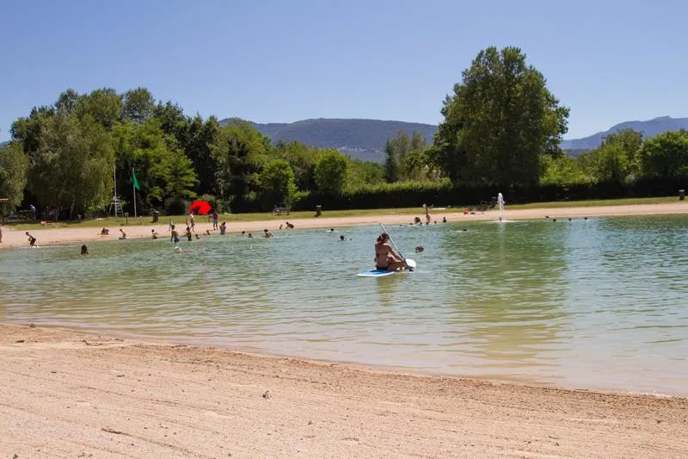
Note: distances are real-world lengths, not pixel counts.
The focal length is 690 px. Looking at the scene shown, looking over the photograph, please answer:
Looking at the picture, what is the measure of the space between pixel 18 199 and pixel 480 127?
51.0 metres

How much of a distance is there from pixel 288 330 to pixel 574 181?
6683 cm

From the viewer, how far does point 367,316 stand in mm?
16688

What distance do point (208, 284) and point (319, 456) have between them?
19192 millimetres

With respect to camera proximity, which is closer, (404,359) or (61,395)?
(61,395)

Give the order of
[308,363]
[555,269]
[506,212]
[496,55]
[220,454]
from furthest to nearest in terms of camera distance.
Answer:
1. [496,55]
2. [506,212]
3. [555,269]
4. [308,363]
5. [220,454]

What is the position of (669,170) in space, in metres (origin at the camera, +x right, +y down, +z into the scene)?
(35.99, -6.56, 76.69)

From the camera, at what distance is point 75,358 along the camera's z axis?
37.7 feet

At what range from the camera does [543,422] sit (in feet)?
24.4

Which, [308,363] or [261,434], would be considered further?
[308,363]

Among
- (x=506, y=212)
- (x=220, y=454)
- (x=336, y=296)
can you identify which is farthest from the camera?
(x=506, y=212)

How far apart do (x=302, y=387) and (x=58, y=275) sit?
2342 cm

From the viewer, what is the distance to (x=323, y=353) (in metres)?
12.6

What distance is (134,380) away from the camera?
31.7 ft

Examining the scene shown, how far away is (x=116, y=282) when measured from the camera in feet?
86.7

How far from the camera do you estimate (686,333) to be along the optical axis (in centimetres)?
1303

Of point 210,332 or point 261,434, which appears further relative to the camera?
point 210,332

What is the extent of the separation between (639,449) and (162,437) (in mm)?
4515

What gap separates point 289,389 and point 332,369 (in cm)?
169

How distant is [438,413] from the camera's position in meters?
7.85

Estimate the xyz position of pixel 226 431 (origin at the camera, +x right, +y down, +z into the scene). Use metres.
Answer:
(-1.18, 2.03, 6.98)

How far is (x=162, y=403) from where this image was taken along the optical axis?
8.20 meters

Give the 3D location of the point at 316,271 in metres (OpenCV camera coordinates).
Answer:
(-1.12, 1.69, 27.81)
